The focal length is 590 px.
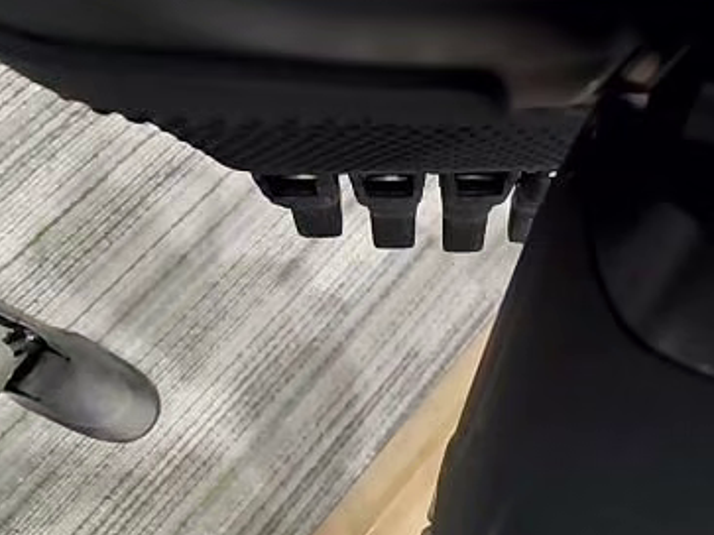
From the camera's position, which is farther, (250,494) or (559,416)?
(250,494)

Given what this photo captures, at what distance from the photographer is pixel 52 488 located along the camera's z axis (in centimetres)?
54.4

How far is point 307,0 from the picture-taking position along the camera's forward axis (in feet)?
0.181

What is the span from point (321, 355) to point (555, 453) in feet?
1.787

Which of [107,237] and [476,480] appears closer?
[476,480]

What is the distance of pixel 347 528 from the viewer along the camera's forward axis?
0.564 m

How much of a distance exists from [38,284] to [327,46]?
560mm

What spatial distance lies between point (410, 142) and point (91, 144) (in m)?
0.539

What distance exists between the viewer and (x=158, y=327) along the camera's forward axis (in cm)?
57.2

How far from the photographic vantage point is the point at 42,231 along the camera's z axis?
55.6 cm

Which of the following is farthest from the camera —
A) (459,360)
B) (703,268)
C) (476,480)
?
(459,360)

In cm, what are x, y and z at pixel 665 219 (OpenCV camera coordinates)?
(3.1, -0.5, 5.7)

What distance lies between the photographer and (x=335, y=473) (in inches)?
23.82

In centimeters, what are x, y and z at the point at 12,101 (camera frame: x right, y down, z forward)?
(-28.6, -13.9, 55.6)

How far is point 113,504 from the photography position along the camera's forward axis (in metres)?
0.555

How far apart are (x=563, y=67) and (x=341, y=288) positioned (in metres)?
0.563

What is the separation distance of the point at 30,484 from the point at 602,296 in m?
0.592

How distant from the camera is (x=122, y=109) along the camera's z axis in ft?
0.242

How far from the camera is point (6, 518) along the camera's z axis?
0.536 meters

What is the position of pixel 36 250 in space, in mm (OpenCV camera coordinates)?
(-269, -13, 554)

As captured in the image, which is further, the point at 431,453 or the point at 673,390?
the point at 431,453

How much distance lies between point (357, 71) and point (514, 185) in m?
0.085

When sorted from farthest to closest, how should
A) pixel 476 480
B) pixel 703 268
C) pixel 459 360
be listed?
pixel 459 360 → pixel 476 480 → pixel 703 268
